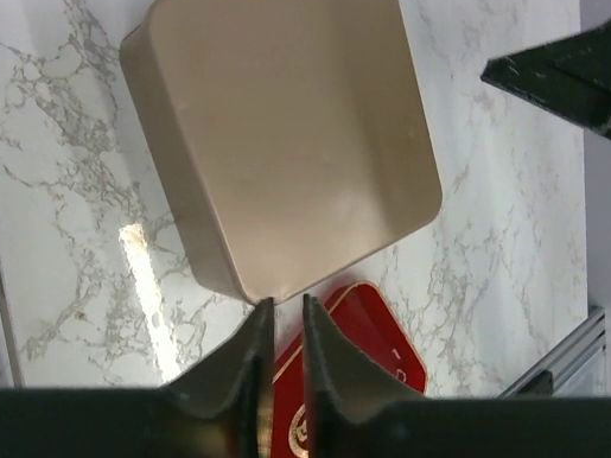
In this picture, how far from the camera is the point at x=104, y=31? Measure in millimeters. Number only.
281

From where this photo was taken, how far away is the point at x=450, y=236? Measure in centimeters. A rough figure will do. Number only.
51

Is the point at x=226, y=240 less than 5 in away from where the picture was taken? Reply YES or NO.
NO.

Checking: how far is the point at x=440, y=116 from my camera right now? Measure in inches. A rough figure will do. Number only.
19

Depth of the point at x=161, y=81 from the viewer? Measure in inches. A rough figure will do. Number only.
10

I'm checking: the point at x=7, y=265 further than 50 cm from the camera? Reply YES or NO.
NO.

